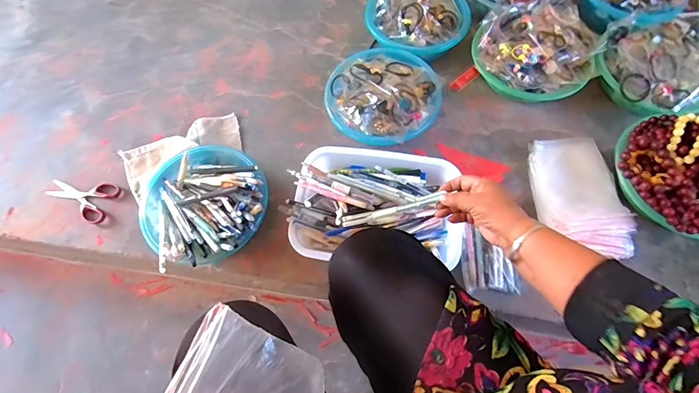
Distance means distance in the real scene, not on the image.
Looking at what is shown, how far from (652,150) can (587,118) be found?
16.1 cm

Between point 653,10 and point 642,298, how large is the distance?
30.08 inches

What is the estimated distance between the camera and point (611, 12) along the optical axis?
81.5 cm

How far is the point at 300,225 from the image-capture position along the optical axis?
63.4 centimetres

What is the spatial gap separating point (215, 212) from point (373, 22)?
53.2 cm

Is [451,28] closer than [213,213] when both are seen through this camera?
No

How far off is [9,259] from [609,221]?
127.9 centimetres

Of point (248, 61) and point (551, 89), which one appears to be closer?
point (551, 89)

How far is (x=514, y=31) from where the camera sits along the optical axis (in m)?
0.741

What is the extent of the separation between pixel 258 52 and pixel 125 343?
75.2cm

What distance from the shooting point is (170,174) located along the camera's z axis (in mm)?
694

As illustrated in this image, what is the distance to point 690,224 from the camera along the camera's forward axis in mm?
594

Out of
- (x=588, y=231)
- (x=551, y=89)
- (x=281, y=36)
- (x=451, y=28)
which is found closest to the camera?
(x=588, y=231)

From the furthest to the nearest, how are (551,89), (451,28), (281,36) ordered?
(281,36)
(451,28)
(551,89)

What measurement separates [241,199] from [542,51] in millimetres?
627

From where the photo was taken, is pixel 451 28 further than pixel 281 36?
No

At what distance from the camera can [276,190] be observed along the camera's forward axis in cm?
74.3

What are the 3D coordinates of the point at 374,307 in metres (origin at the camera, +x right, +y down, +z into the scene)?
(0.030, 0.131, 0.434)

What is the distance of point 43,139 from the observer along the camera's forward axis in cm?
81.1

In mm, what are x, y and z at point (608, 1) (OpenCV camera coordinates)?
(569, -428, 810)

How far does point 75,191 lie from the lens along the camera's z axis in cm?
75.0

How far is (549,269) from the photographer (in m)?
0.421

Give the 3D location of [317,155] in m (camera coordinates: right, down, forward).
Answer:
(-0.060, -0.077, 0.689)
